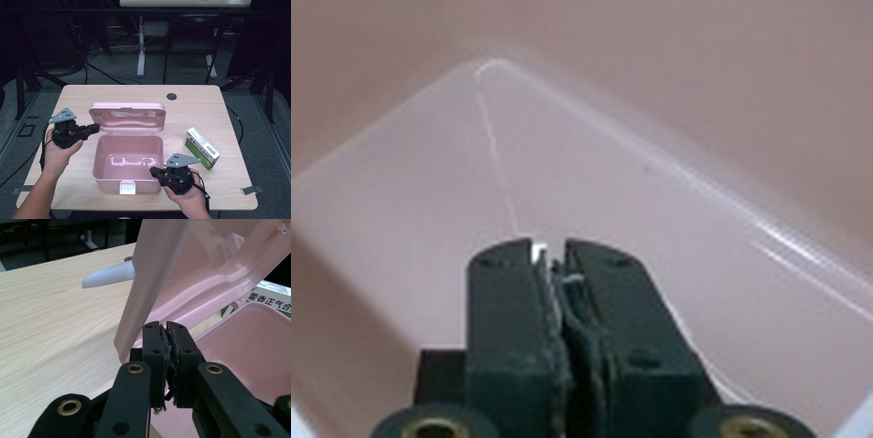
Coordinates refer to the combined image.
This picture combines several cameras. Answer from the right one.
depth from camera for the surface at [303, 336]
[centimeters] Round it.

24 cm

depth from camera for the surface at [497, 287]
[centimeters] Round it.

9 cm

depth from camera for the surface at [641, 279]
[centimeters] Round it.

10 cm

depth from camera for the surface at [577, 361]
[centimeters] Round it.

9 cm

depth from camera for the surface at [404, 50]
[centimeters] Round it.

29 cm

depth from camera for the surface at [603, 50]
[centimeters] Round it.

28 cm

